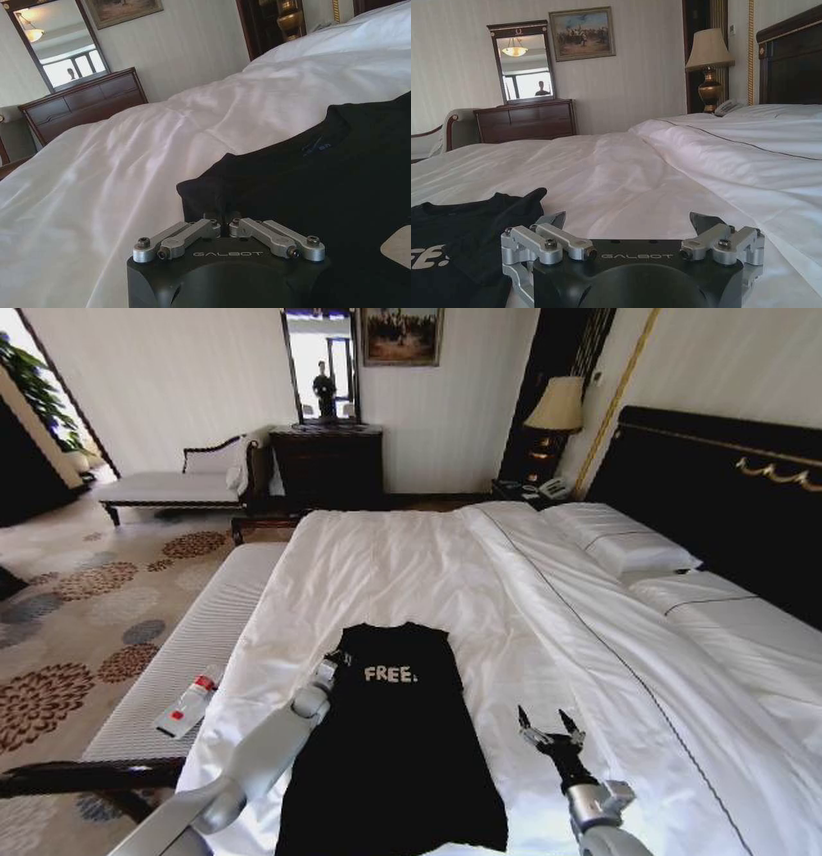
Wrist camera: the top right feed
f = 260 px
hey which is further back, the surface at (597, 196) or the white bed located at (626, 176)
the white bed located at (626, 176)
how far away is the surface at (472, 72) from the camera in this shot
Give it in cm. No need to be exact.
about 340 cm
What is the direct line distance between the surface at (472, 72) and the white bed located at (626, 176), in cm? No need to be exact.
about 350 cm
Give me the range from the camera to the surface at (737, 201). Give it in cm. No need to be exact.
about 43 cm
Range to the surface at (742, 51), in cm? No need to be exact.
about 220 cm
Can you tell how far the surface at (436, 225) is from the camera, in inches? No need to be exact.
about 20 in
